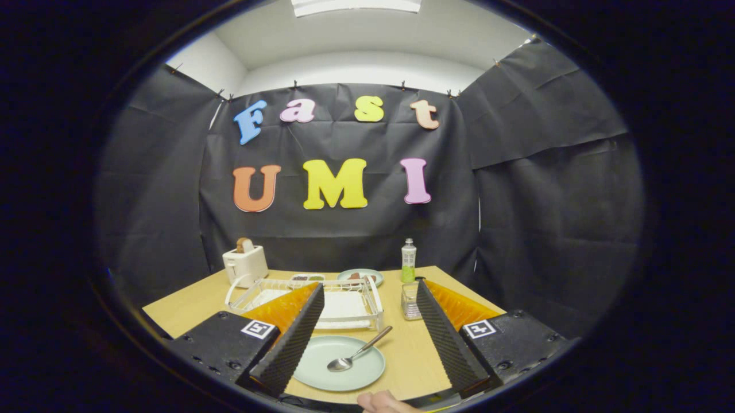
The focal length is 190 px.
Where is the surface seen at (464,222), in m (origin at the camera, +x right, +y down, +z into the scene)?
(0.564, 0.075, 1.042)

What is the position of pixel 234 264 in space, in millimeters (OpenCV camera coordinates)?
(-544, 240, 545)

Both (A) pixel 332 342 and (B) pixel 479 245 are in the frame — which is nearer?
(A) pixel 332 342

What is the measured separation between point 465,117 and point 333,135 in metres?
0.912

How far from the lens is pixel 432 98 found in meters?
1.054

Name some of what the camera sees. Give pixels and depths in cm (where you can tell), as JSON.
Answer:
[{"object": "small tray", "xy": [306, 278]}, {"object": "white wire dish rack", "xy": [350, 307]}, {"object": "white toaster", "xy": [244, 264], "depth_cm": 56.7}, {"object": "pale green plate", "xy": [322, 367]}, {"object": "small clear basket", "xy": [410, 302]}, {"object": "green-labelled bottle", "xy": [408, 261], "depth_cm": 72.4}]

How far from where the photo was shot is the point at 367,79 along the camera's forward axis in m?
1.004

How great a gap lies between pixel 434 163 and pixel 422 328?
0.974m

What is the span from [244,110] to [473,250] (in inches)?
76.67

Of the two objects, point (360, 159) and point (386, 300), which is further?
point (360, 159)

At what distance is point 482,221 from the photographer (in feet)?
3.328

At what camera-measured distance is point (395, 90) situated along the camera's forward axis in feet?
3.394

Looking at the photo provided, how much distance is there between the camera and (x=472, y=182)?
106.0 cm

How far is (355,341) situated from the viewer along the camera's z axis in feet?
1.021

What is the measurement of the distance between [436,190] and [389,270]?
59.5 centimetres

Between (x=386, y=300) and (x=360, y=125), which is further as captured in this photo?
(x=360, y=125)

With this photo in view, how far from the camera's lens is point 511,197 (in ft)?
2.478

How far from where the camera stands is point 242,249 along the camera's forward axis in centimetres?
62.9
